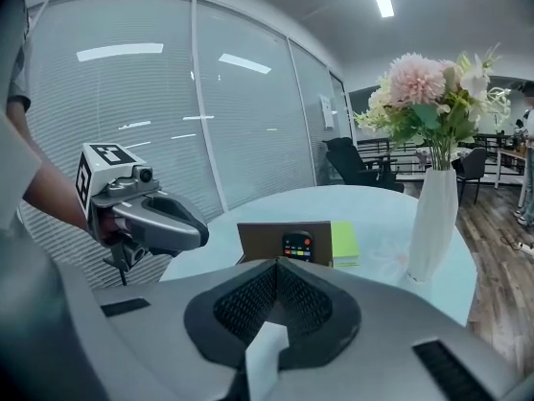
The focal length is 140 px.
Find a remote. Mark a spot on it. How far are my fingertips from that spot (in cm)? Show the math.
Where the fingertips would meet: at (268, 255), depth ≈ 10.7 cm
Remote: at (296, 247), depth ≈ 19.5 cm
Forward = object depth - fingertip depth = 19.5 - 10.7 = 8.8 cm
Right of the fingertips ≈ 3.4 cm
Down from the fingertips ≈ 3.1 cm
Straight-line distance = sqrt(forward^2 + right^2 + down^2) = sqrt(8.8^2 + 3.4^2 + 3.1^2) = 9.9 cm
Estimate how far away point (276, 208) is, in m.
0.723
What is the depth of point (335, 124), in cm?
215.3
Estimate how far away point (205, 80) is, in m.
0.713
